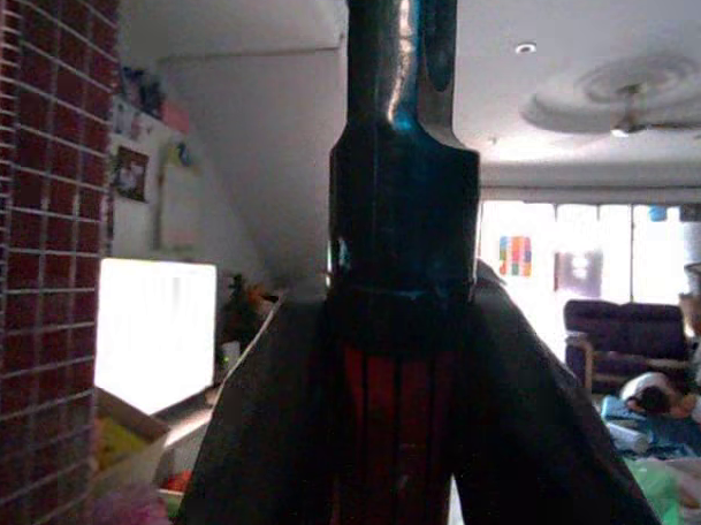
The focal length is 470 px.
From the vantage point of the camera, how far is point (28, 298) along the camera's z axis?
0.57 m

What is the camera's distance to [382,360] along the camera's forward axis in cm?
6.6

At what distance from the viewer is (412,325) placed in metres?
0.07

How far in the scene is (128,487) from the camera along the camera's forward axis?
925mm

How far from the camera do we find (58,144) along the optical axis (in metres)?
0.60

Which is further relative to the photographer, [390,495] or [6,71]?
[6,71]

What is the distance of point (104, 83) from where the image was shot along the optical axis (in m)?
0.68

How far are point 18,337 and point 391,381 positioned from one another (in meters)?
0.63

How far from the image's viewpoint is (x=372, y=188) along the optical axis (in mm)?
63

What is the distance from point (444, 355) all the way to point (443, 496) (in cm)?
2.7

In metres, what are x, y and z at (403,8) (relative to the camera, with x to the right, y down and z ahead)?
(0.007, -0.035, 0.064)

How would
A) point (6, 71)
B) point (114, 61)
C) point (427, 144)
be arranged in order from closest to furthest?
point (427, 144) → point (6, 71) → point (114, 61)

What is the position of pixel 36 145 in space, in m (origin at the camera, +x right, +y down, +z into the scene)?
(-0.385, -0.143, 0.572)

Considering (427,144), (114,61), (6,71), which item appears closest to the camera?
(427,144)

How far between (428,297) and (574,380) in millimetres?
23

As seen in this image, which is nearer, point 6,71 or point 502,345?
point 502,345

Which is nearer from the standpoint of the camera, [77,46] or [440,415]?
[440,415]

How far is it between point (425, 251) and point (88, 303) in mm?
711

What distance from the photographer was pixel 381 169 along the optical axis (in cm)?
6.3

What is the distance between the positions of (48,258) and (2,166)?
12.3 centimetres

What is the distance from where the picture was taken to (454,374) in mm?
68

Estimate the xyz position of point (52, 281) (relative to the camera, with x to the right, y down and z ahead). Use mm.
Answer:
(-383, 24, 601)

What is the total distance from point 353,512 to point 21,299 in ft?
2.04
